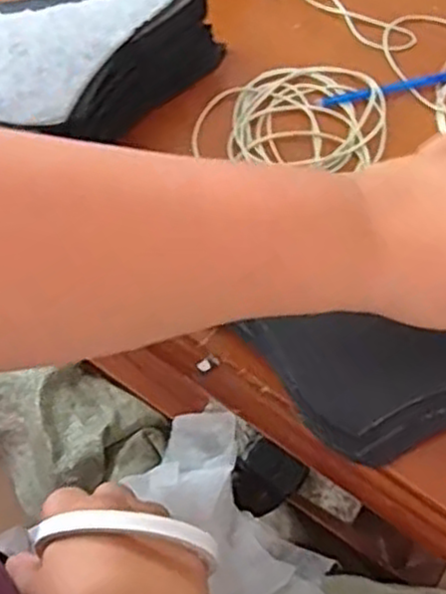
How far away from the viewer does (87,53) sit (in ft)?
1.337

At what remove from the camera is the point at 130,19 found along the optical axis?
414mm

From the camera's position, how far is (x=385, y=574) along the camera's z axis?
2.103 feet

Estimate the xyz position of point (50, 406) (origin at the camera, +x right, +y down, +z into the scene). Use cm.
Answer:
(-15.8, 10.0, 70.5)

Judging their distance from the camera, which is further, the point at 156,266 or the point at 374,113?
the point at 374,113

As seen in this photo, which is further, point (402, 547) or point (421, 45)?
point (402, 547)

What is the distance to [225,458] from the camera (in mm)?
684

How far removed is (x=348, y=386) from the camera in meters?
0.364

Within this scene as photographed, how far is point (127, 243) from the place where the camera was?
26.0cm

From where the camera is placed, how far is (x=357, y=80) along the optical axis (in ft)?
1.511

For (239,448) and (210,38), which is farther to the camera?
(239,448)

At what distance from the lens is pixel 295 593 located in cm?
60.8

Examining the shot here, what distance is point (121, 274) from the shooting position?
0.269 meters

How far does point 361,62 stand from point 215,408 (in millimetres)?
374

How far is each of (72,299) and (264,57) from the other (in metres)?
0.266

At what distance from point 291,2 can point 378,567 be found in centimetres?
47.5

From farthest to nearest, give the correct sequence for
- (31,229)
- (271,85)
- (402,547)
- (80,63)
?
(402,547) → (271,85) → (80,63) → (31,229)

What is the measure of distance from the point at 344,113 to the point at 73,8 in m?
0.172

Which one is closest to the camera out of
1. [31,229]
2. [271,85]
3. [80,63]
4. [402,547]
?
[31,229]

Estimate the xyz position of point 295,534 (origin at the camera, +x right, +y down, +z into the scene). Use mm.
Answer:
(65, 210, 660)

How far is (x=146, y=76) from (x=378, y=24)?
162mm

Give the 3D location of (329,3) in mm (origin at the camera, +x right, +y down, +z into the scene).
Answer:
(73, -203, 490)

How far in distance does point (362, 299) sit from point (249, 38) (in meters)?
0.259
